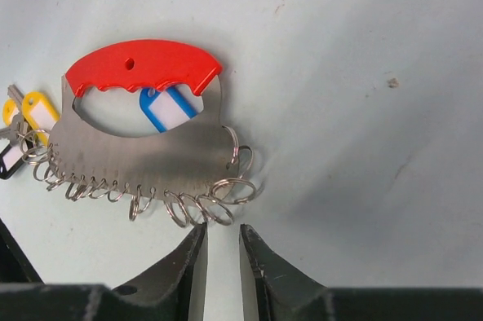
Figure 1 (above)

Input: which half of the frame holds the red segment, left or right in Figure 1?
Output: left
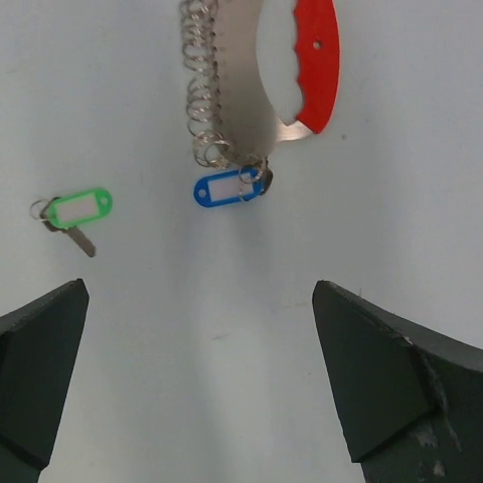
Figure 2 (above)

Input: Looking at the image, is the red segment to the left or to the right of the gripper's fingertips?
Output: right
